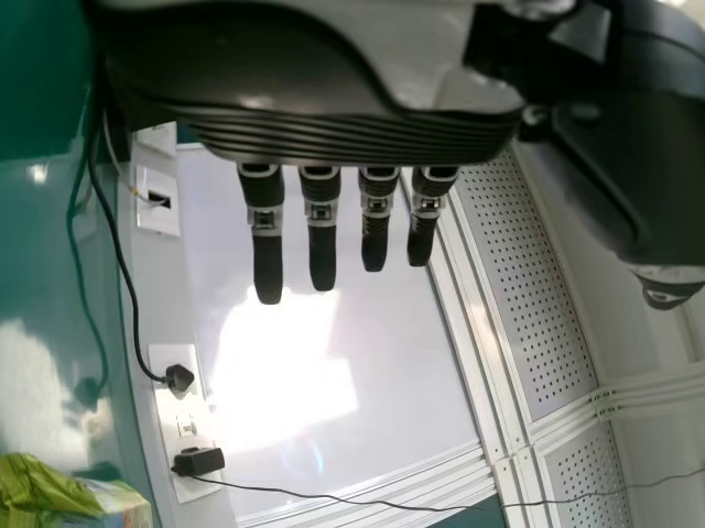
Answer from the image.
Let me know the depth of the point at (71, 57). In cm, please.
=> That's 38.8 centimeters.
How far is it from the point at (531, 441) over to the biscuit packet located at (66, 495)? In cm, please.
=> They're about 84.3 centimeters apart.
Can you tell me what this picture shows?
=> A dark robotic hand with its fingers extended hangs over a glossy green surface and a white panelled wall with sockets, cables and perforated panels, with a yellow-green item in the corner.
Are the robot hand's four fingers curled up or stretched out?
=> The four fingers are stretched out.
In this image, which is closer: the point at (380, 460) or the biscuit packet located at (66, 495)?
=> The biscuit packet located at (66, 495), I think.
